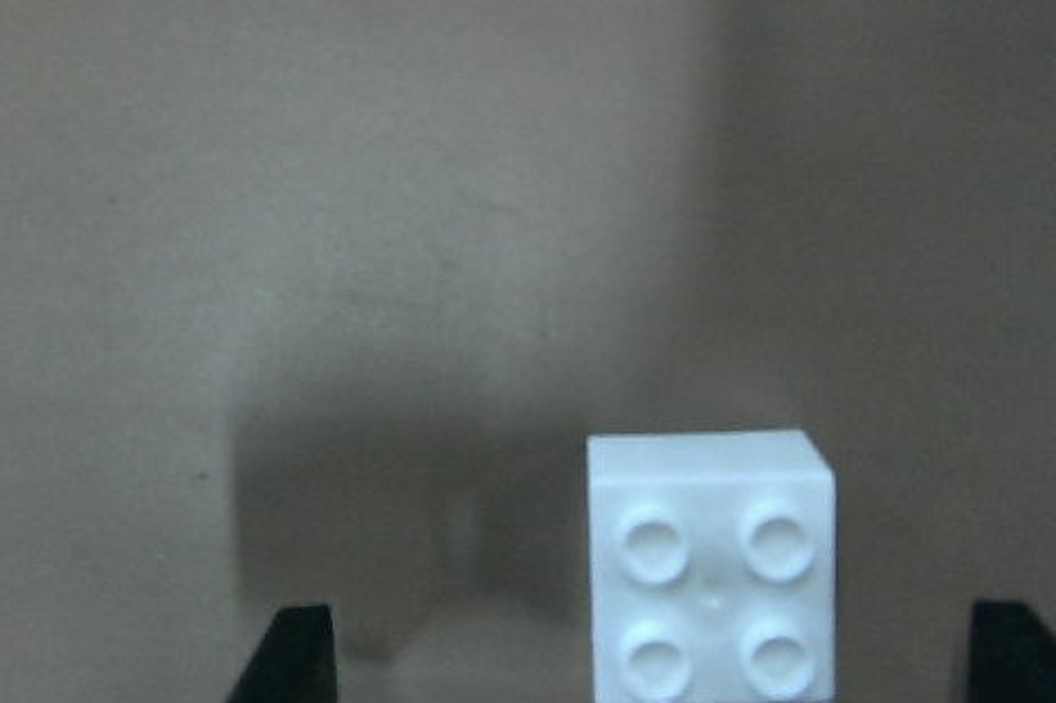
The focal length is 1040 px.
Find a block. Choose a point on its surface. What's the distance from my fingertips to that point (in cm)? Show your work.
Where the fingertips would meet: at (657, 615), depth ≈ 16.0 cm
Block: at (713, 524), depth ≈ 13.9 cm
Ahead = object depth - fingertip depth = 13.9 - 16.0 = -2.1 cm
Right of the fingertips ≈ 0.6 cm
Down from the fingertips ≈ -2.0 cm
Distance = √(ahead² + right² + down²) = √((-2.1)² + 0.6² + (-2.0)²) = 3.0 cm
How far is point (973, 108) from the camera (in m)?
0.15
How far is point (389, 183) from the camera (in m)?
0.15
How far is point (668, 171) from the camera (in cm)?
15.2
